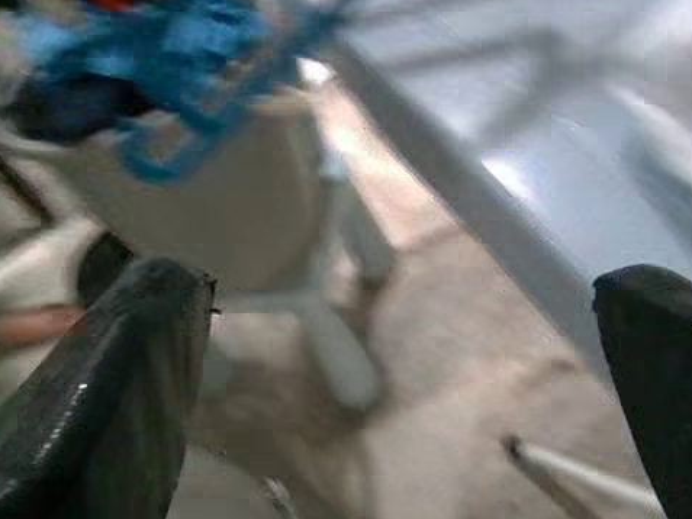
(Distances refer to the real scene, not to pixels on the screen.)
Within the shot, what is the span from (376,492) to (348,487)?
0.142ft

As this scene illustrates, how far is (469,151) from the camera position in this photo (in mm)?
218

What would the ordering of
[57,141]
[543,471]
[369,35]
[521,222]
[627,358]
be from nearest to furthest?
1. [627,358]
2. [521,222]
3. [369,35]
4. [57,141]
5. [543,471]

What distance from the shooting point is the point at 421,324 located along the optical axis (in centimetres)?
102.0

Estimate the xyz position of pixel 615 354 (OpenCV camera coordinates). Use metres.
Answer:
(0.043, 0.015, 0.091)

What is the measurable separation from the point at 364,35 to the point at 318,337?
62.1 cm

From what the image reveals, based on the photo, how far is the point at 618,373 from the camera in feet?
0.30

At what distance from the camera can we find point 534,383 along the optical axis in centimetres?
90.3

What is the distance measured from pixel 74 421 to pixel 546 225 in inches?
6.46

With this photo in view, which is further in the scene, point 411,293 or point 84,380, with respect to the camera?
point 411,293

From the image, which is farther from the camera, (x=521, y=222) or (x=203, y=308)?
(x=521, y=222)

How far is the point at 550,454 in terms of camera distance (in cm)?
79.0

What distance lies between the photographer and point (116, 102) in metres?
0.56

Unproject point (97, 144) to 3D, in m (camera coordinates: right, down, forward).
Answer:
(-0.232, -0.108, 0.555)

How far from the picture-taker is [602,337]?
9.6 centimetres

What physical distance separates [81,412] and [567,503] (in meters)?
0.87

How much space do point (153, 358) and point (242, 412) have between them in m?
0.98

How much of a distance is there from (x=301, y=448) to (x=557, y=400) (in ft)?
1.34

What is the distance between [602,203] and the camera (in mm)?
190

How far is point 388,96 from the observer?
0.25 m

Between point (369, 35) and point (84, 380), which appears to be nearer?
point (84, 380)

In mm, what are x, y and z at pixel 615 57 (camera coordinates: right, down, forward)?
(100, -75, 214)

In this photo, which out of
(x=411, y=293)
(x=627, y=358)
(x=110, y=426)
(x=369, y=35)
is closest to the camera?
(x=110, y=426)
